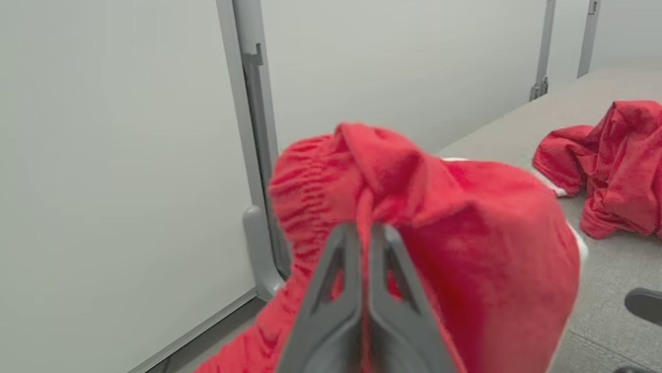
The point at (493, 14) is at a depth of 123.0 centimeters.
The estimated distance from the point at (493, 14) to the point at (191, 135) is 88.2 centimeters.
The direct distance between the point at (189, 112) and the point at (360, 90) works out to 37.0 centimeters.
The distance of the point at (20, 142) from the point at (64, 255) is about 15.4 centimeters.
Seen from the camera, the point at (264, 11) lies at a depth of 76.6 centimeters.
